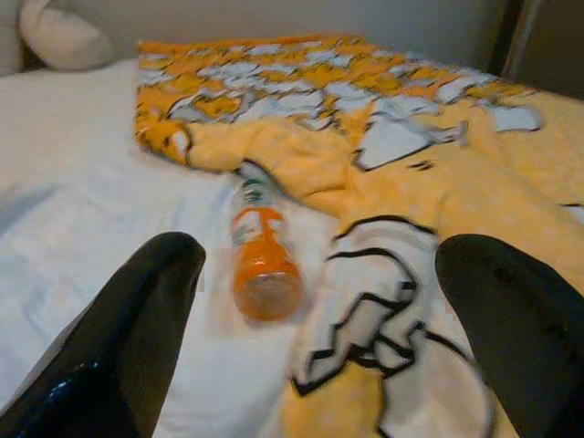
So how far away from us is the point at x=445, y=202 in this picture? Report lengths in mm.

The camera is 312 millimetres from the point at x=445, y=202.

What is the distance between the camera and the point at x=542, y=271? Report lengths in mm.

Approximately 75 millimetres.

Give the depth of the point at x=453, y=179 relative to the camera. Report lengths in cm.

Roughly 33.2 centimetres from the viewpoint.

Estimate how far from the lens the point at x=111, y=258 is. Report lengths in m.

Roughly 0.350 metres from the viewpoint.

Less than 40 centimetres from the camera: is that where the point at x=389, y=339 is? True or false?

true

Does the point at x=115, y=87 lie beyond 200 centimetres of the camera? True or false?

false

